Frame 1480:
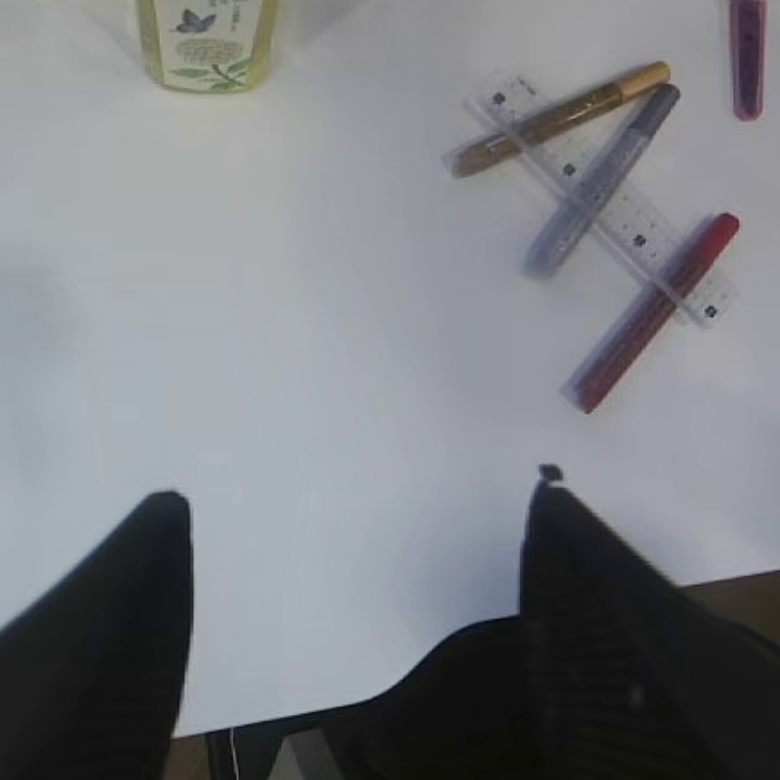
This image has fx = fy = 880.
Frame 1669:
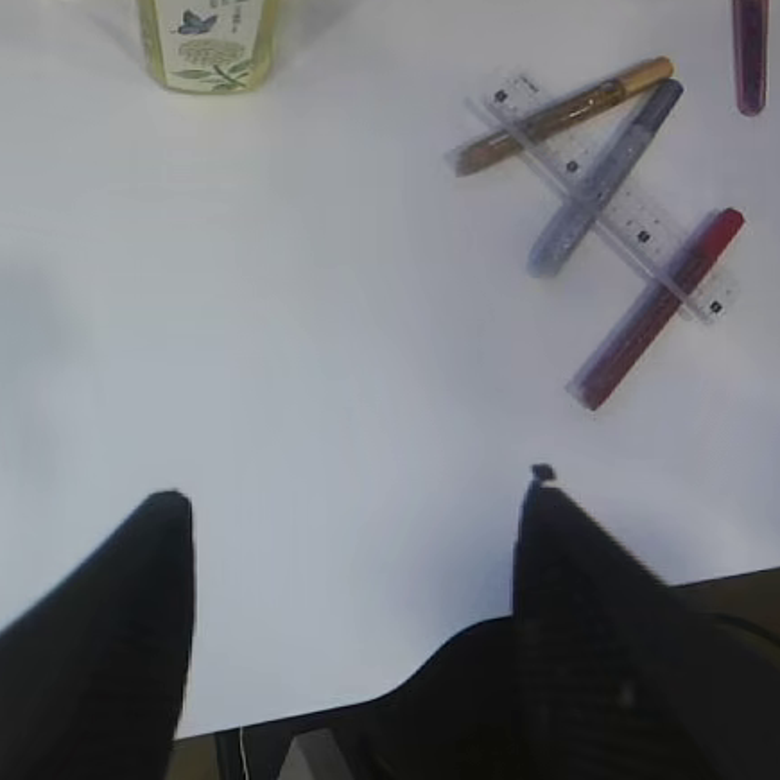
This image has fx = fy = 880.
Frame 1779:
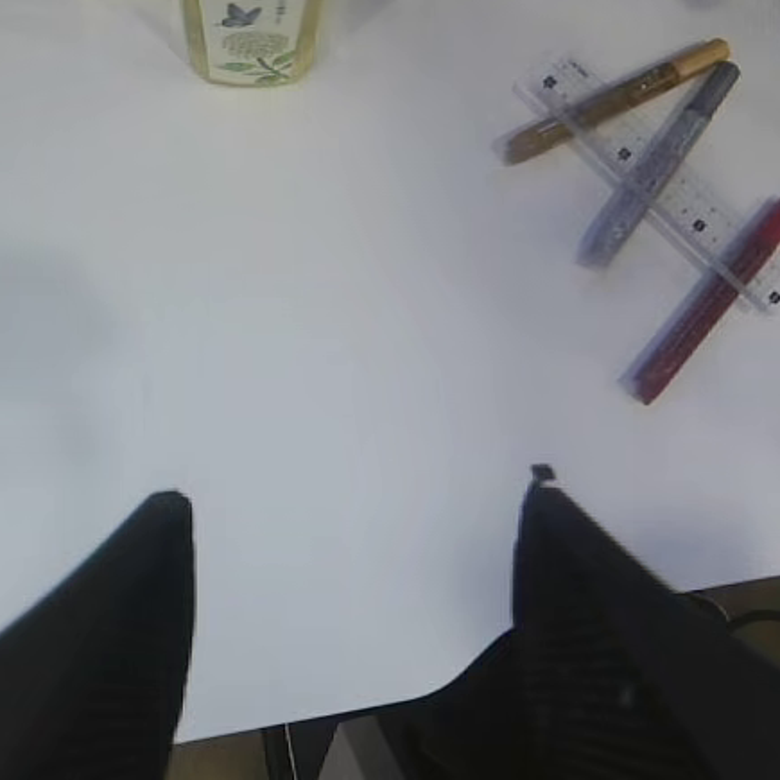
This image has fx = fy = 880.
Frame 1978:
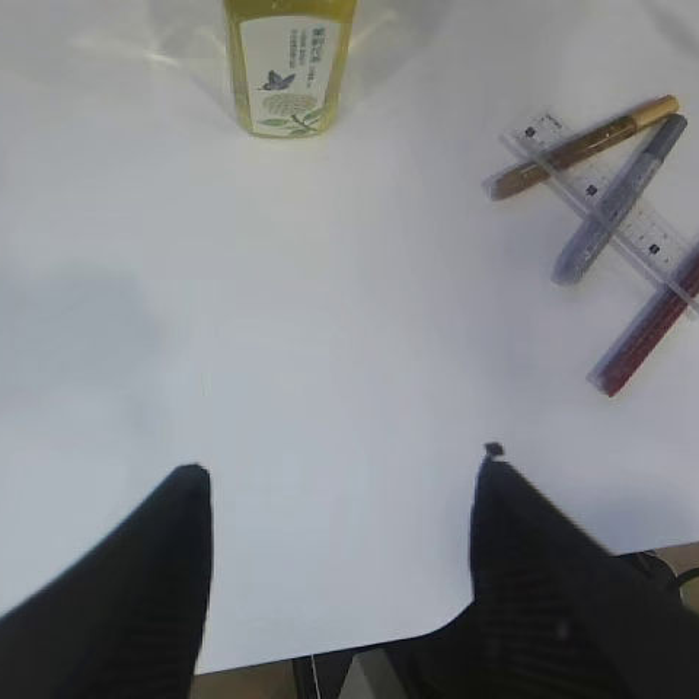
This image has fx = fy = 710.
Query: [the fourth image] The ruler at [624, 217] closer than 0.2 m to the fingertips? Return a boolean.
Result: false
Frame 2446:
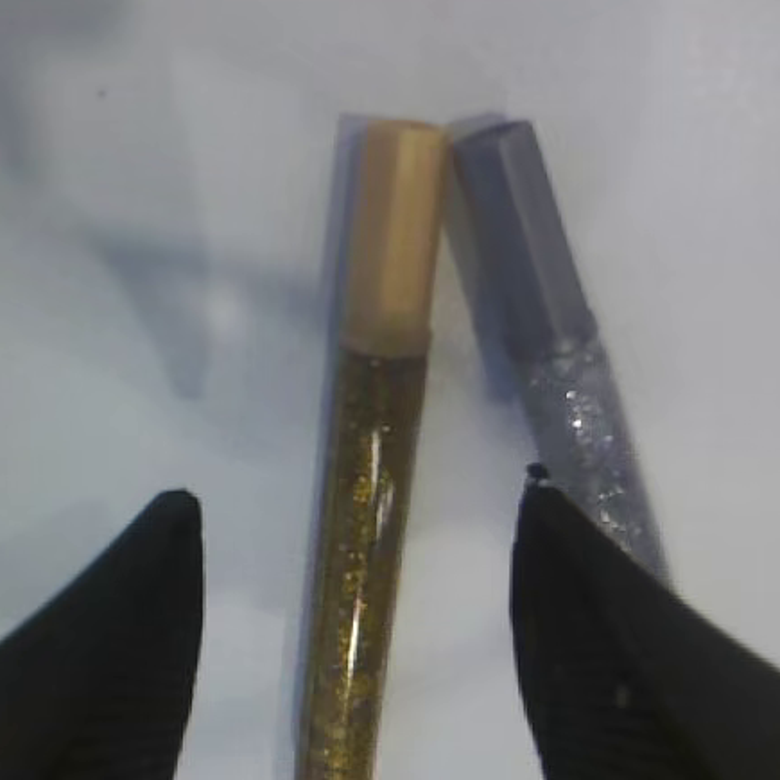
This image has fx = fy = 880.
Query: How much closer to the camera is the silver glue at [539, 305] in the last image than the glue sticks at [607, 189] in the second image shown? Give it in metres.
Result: 0.326 m
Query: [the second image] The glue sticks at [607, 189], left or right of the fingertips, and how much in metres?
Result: right: 0.131 m
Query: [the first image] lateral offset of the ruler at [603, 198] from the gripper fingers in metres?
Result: right: 0.127 m
